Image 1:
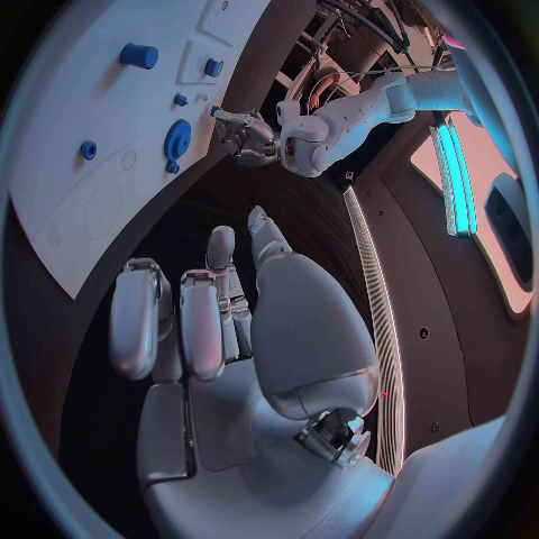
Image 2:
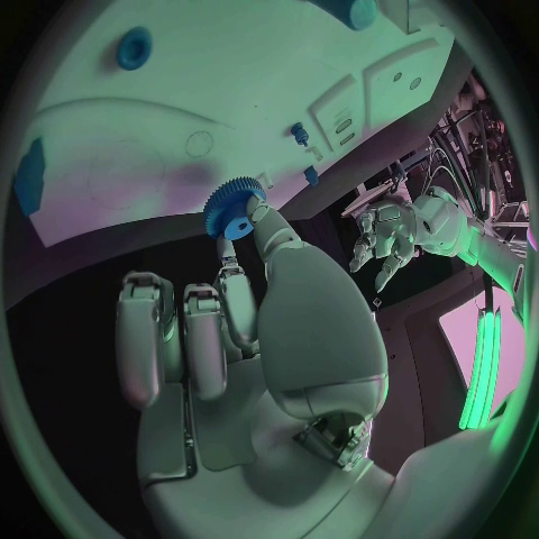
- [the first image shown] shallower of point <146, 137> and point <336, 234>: point <146, 137>
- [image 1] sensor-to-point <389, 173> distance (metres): 1.74
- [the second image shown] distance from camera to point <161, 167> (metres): 0.09
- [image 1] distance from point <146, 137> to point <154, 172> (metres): 0.06
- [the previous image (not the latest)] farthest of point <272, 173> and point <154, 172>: point <272, 173>
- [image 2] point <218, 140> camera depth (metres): 0.11
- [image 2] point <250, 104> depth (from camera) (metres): 0.09
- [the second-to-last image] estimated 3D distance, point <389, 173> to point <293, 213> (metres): 1.91
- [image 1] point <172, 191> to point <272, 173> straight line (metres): 1.35
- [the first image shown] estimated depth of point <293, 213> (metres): 1.36
